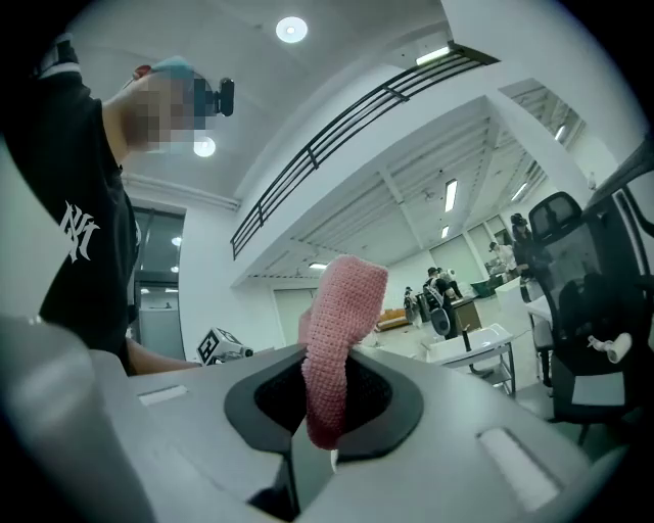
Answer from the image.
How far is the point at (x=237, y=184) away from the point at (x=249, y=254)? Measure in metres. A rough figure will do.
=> roughly 2.64 m
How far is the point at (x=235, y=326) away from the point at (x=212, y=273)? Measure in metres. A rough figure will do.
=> roughly 1.38 m
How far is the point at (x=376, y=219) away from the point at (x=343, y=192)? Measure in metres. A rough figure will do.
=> roughly 1.52 m
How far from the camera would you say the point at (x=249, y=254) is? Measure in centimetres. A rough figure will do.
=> The point at (x=249, y=254) sits about 280 cm away.
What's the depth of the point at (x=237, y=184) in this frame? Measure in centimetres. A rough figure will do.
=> About 383 cm.
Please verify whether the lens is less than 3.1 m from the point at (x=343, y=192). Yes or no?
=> yes
